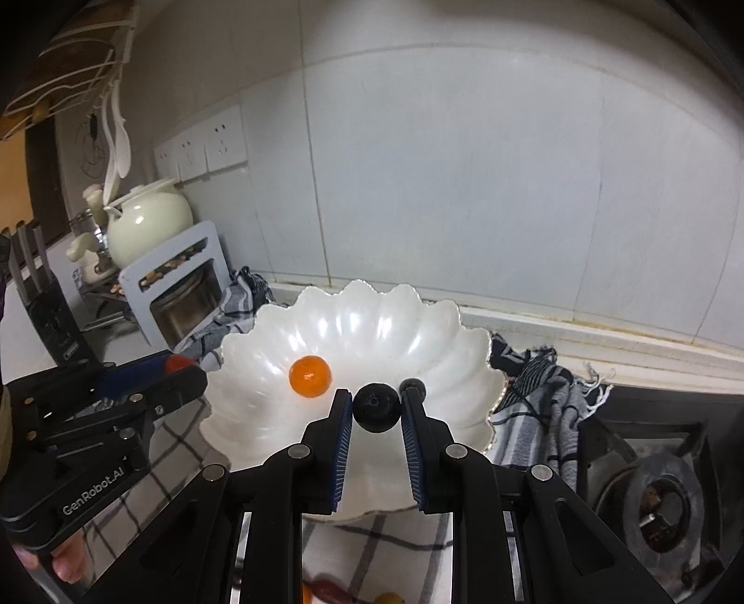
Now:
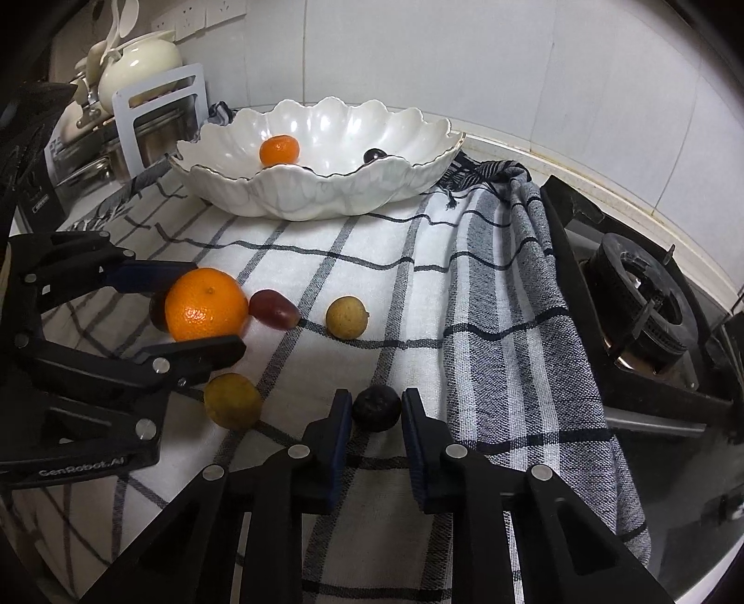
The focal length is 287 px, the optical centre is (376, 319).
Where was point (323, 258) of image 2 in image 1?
[367, 539]
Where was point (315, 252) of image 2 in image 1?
[358, 531]
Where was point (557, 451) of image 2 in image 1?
out of view
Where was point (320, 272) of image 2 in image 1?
[365, 555]
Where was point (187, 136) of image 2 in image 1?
[212, 302]
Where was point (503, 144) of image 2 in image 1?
[545, 320]
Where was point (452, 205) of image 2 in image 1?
hidden
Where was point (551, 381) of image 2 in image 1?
out of view
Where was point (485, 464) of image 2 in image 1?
on the gripper
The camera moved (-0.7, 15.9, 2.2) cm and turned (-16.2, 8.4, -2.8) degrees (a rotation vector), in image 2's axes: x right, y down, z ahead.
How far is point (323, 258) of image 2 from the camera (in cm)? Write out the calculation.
Match in image 1: (367, 539)
Lens distortion: too large to triangulate
Depth ≈ 19.4 cm
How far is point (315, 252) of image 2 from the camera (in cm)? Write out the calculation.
Match in image 1: (358, 531)
Lens distortion: too large to triangulate
Depth ≈ 19.7 cm
